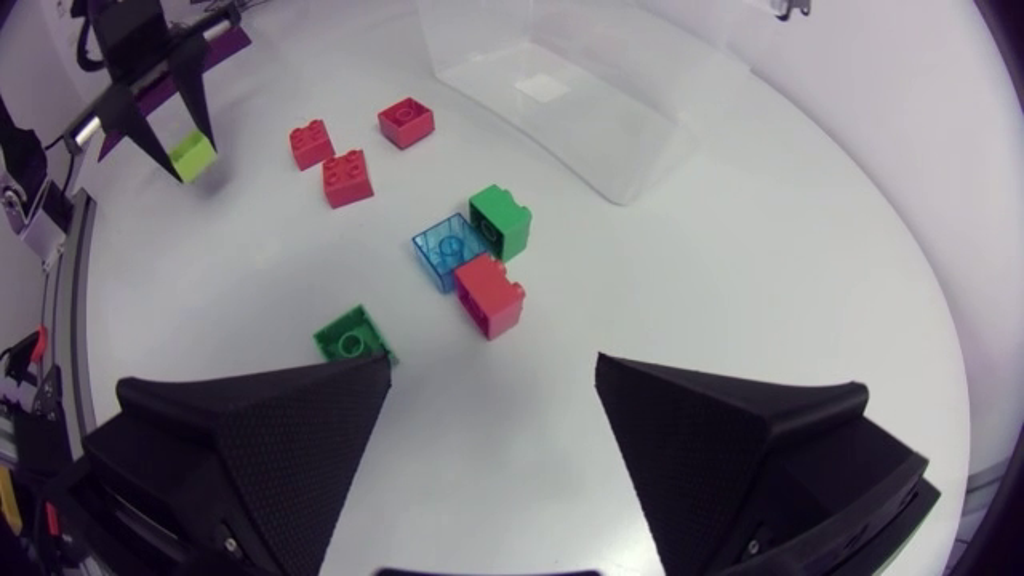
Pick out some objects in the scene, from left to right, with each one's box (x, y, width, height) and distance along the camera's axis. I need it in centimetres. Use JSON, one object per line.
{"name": "red toy brick", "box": [290, 120, 44, 51], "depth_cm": 24.1}
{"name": "green toy brick", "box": [314, 306, 84, 60], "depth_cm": 16.8}
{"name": "red toy brick", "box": [323, 150, 50, 58], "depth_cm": 22.0}
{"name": "red toy brick", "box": [378, 98, 57, 51], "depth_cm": 25.0}
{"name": "blue transparent toy brick", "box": [413, 214, 75, 79], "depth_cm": 19.6}
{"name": "red toy brick", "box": [454, 254, 71, 87], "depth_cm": 16.8}
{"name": "green toy brick", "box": [469, 186, 62, 76], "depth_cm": 19.1}

